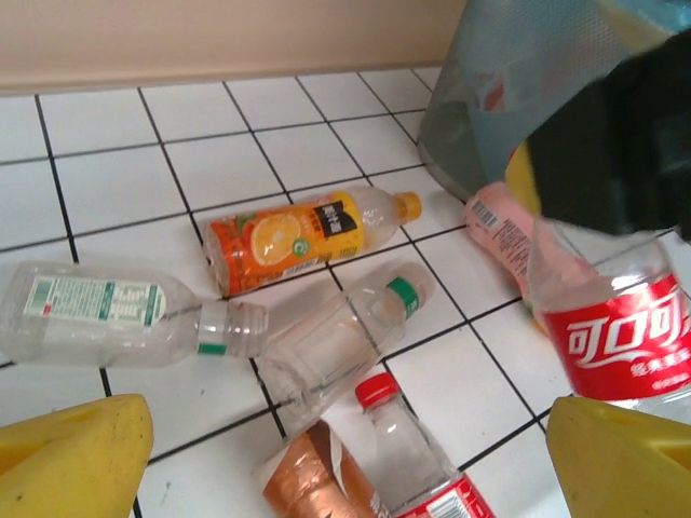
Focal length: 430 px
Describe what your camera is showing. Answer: Empty plastic drink bottles are scattered about near a mesh bin, with parts of a yellow and black gripper in the foreground.
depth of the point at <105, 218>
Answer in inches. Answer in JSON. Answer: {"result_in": 14.8}
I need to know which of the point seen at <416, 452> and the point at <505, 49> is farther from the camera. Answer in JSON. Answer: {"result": "point at <505, 49>"}
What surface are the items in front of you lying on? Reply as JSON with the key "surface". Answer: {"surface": "white tiles with dark grid lines"}
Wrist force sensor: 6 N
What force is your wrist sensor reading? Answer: My wrist force sensor reads 6 N.
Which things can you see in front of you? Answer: I can see several plastic bottles, a crumpled orange-brown wrapper or container, a mesh bin and parts of my yellow and black gripper.
